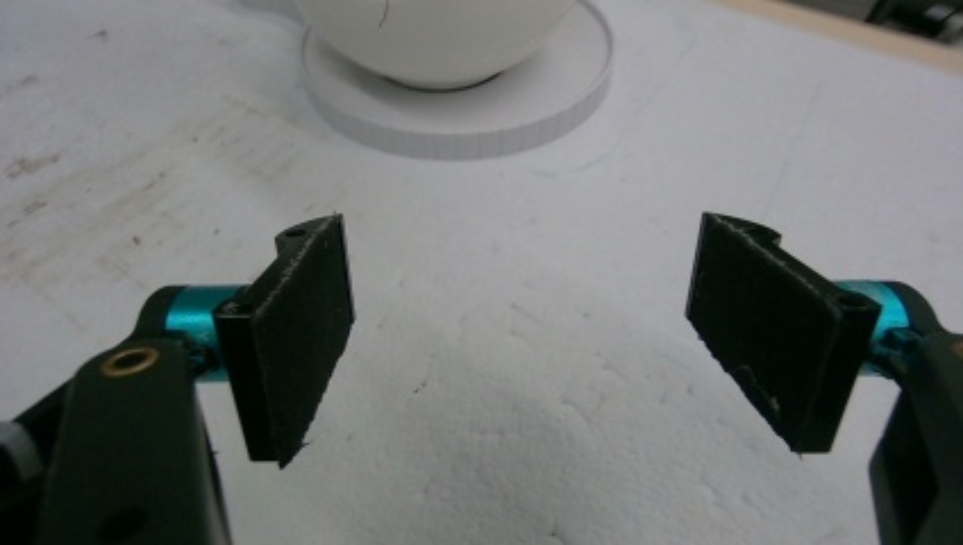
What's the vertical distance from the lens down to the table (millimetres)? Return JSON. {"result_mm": 151}
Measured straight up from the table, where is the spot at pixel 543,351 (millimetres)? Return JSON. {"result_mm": 0}
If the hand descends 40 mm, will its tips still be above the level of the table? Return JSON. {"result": true}
